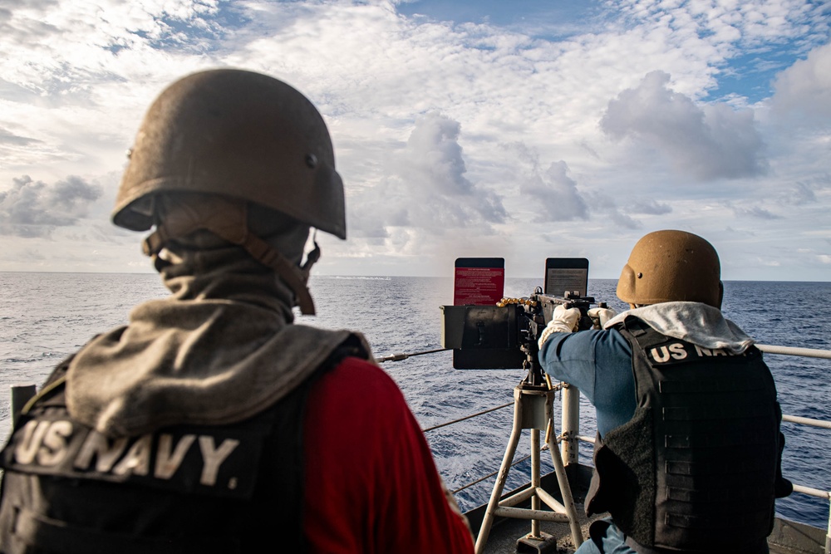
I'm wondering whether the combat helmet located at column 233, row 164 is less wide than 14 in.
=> Yes.
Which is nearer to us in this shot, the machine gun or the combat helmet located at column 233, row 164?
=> The combat helmet.
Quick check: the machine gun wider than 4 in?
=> Yes.
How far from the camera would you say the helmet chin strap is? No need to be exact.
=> 31 in.
